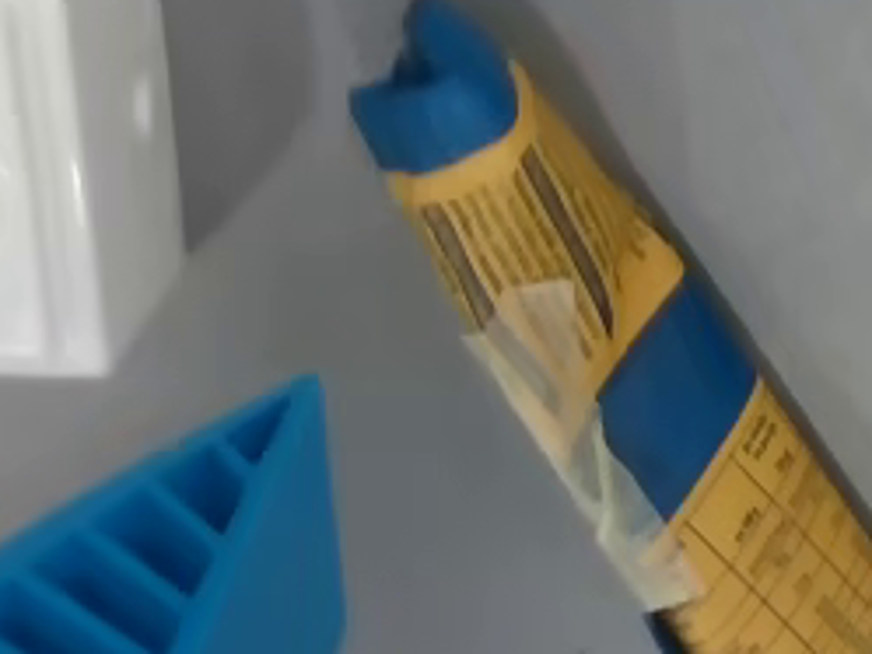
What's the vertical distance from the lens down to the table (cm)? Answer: approximately 31.4 centimeters
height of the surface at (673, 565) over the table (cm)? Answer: approximately 3.6 centimeters
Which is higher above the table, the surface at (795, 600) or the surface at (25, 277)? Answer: the surface at (25, 277)
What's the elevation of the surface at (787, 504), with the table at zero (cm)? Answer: approximately 2.0 centimeters
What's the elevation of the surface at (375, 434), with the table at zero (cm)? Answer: approximately 0.0 centimeters
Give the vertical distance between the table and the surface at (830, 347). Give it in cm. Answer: approximately 0.0 centimeters
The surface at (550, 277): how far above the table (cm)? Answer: approximately 3.1 centimeters
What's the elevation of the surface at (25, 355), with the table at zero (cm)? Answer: approximately 4.8 centimeters
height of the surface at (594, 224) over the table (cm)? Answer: approximately 2.2 centimeters
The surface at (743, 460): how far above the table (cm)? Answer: approximately 2.1 centimeters
